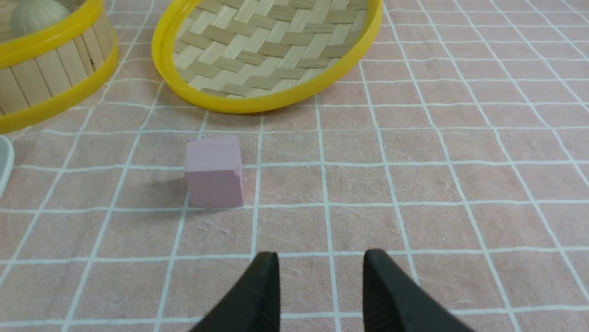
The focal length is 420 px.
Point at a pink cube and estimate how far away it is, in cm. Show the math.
Location: (213, 167)
Endpoints: (212, 138), (214, 207)
Apparent span = √((214 − 212)² + (207 − 138)²) = 69 px
Actual span ≈ 4.7 cm
Distance = focal length × actual span ÷ apparent span = 420 × 4.7 ÷ 69 = 28.6 cm
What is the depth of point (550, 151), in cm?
33.0
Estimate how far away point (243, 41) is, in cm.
41.8
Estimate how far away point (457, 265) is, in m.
0.254
